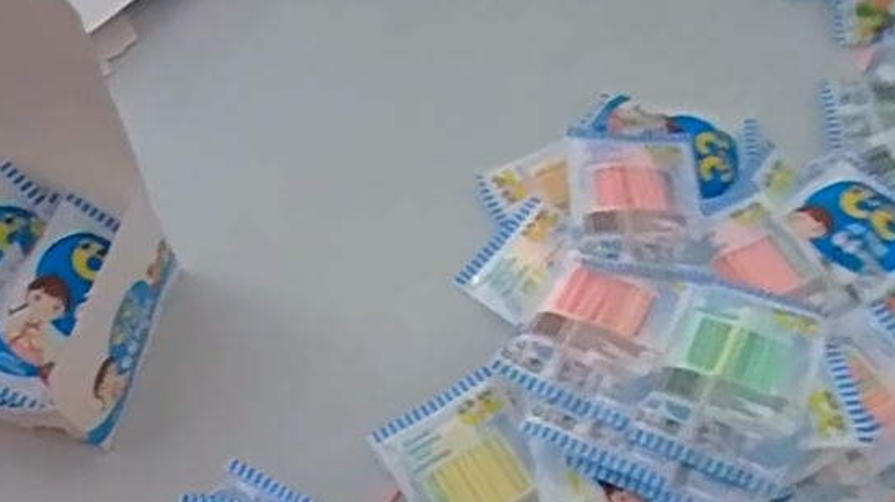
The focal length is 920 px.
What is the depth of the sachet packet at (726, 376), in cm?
39.7
